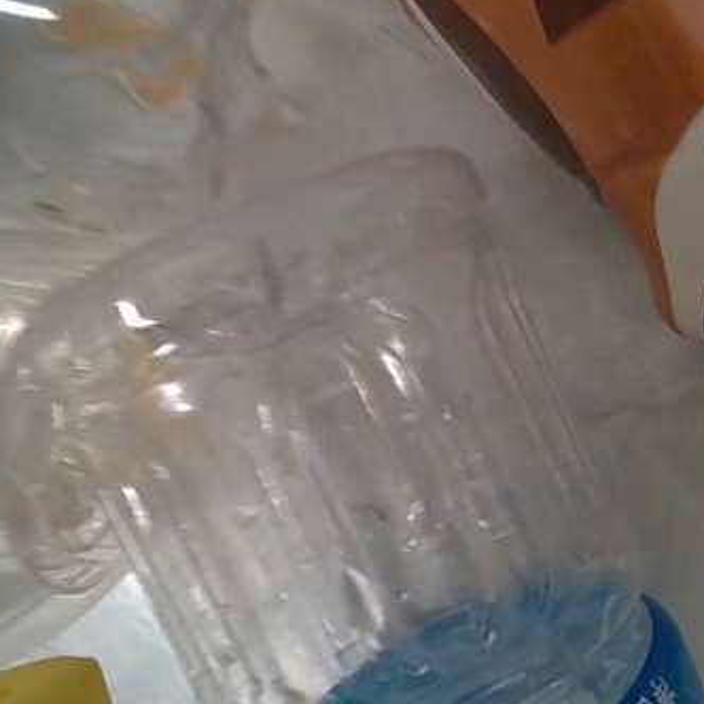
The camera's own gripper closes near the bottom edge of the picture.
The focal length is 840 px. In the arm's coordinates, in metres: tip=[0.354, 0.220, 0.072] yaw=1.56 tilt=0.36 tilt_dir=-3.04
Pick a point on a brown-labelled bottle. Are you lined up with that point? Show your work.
Brown-labelled bottle: pixel (671, 88)
Where the gripper would land: (473, 545)
Error right in the image ≈ 0.025 m
Error up in the image ≈ 0.068 m
Image right, in the arm's axes = (cos(yaw), sin(yaw)) = (cos(1.56), sin(1.56)) = (0.011, 1.000)
Image up, in the arm's axes = (-sin(yaw), cos(yaw)) = (-1.000, 0.011)
Move = error right · image right + error up · image up = 0.025 · (0.011, 1.000) + 0.068 · (-1.000, 0.011) = (-0.068, 0.026) m
Target = tip + move = (0.354, 0.220) + (-0.068, 0.026) = (0.286, 0.246) m
Distance to move = √((-0.068)² + 0.026²) = 0.073 m
Lined up (within 0.02 m)? 0.073 ≥ 0.02, so no
